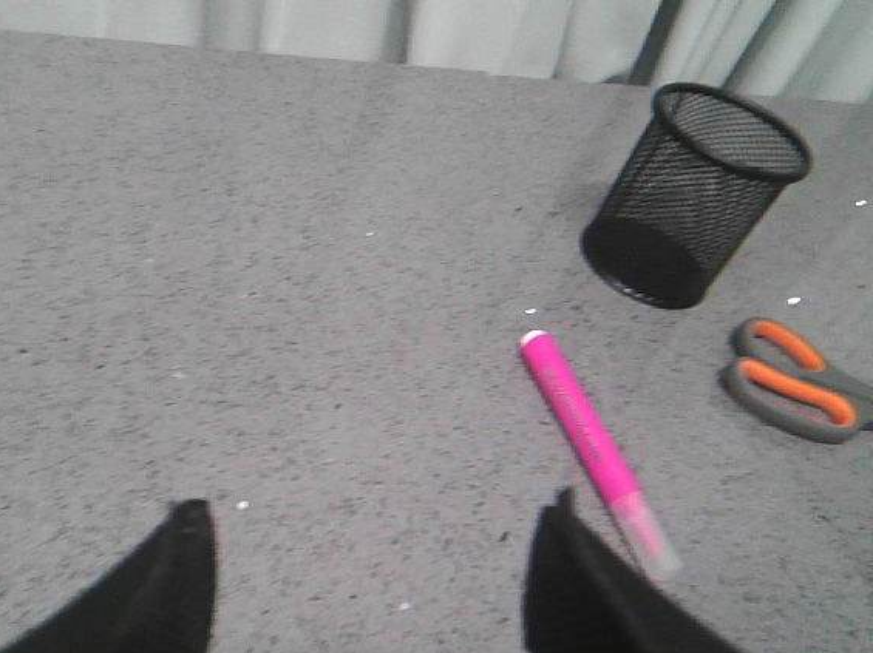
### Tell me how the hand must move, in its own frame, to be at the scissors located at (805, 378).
Right by 0.236 metres, then down by 0.094 metres, then forward by 0.283 metres.

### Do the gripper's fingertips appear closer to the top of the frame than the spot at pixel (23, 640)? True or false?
True.

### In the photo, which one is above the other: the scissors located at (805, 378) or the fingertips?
The scissors located at (805, 378).

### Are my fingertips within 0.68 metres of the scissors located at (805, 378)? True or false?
True.

